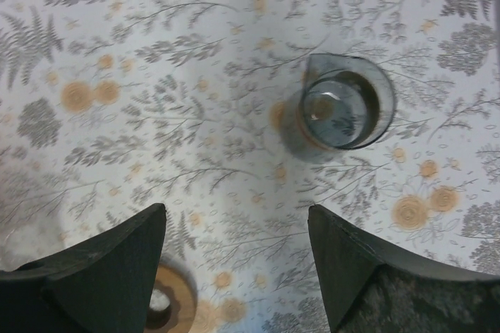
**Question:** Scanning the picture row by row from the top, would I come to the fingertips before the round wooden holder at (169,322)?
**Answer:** Yes.

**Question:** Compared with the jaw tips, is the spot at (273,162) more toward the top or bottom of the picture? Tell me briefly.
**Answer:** The spot at (273,162) is nearer the top of the picture than the jaw tips.

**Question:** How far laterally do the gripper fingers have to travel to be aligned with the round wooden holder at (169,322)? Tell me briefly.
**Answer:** Just about 0.077m to the left.

